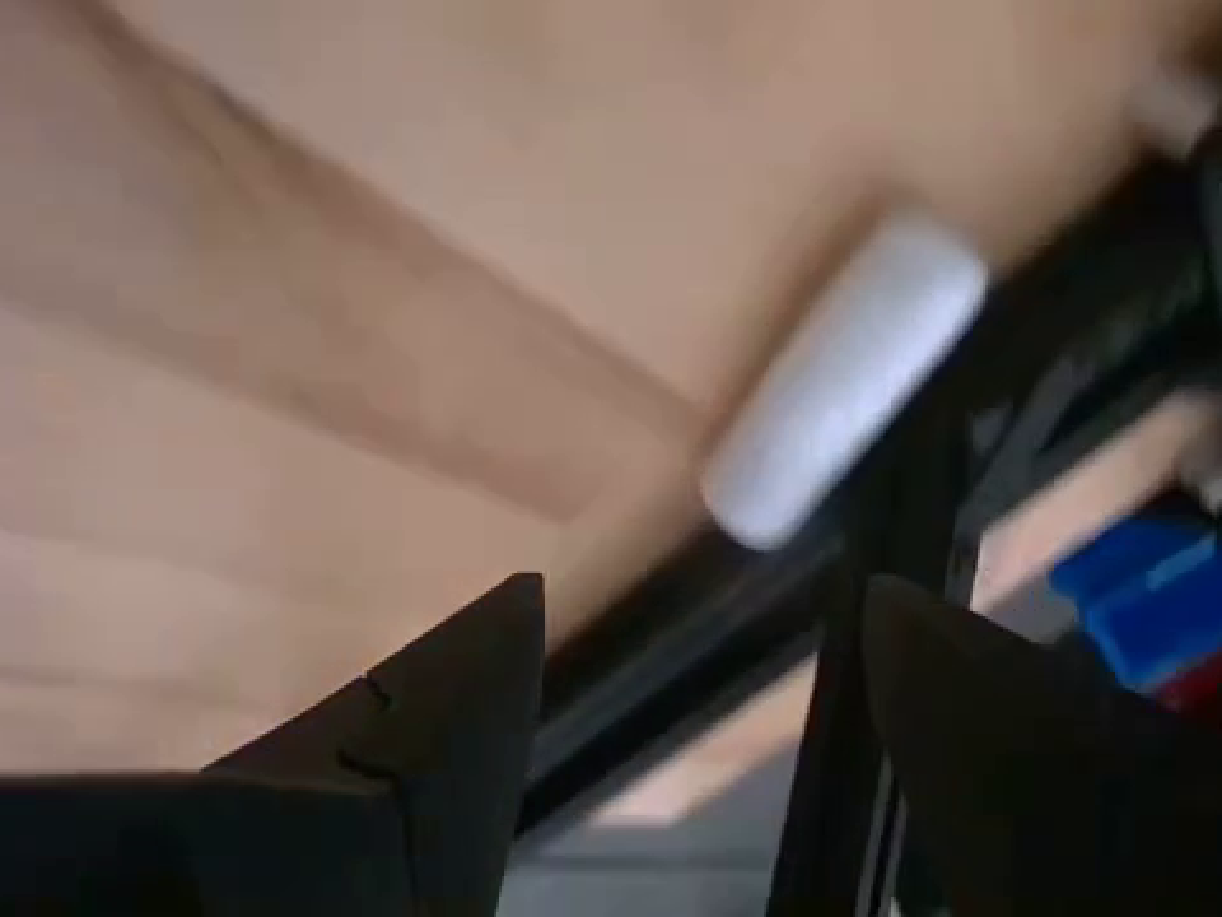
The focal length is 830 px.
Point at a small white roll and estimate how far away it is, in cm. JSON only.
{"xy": [892, 314], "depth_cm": 16.1}
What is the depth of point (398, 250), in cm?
13.2
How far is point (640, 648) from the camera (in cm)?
23.6
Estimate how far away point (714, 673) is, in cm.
24.5
